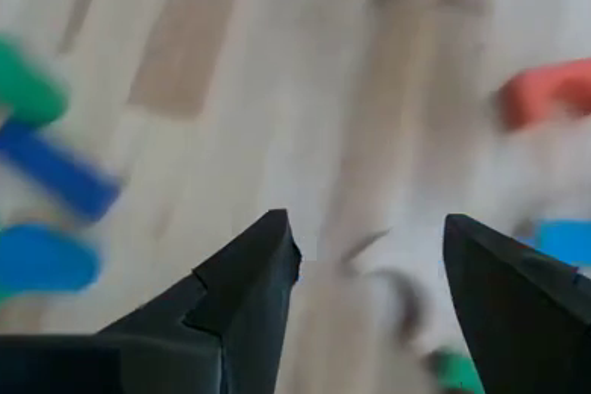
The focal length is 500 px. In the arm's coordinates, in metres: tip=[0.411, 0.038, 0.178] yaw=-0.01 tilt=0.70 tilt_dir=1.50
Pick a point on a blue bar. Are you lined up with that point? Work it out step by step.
Blue bar: at (85, 190)
Where the gripper would land if it went straight down: (326, 287)
Offset right in the image ≈ -0.135 m
Offset up in the image ≈ 0.050 m
Image right, in the arm's axes = (cos(yaw), sin(yaw)) = (cos(-0.01), sin(-0.01)) = (1.000, -0.010)
Image up, in the arm's axes = (-sin(yaw), cos(yaw)) = (0.010, 1.000)
Move = offset right · image right + offset up · image up = -0.135 · (1.000, -0.010) + 0.050 · (0.010, 1.000) = (-0.135, 0.051) m
New position = tip + move = (0.411, 0.038) + (-0.135, 0.051) = (0.276, 0.089) m
Length of the move = √((-0.135)² + 0.051²) = 0.144 m
Lined up (within 0.02 m)? 0.144 ≥ 0.02, so no
